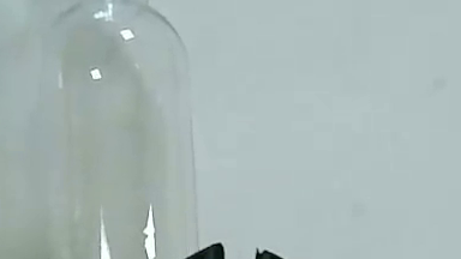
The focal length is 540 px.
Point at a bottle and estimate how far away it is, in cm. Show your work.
Pixel: (118, 155)
Edges: (43, 141), (192, 131)
Apparent size = sqrt((192 - 43)^2 + (141 - 131)^2) = 149 px
Physical size ≈ 5.1 cm
Depth = focal length * physical size / apparent size = 540 * 5.1 / 149 = 18.5 cm
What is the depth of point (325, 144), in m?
0.23
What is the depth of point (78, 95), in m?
0.19
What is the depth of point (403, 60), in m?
0.25
